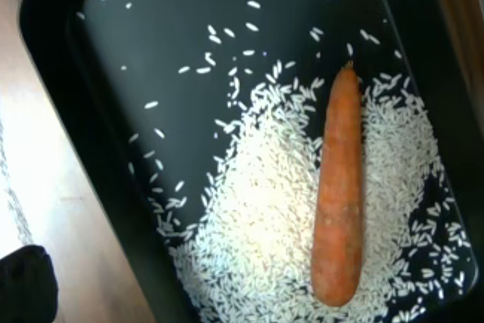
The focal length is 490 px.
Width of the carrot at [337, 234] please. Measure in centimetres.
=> 2.1 centimetres.
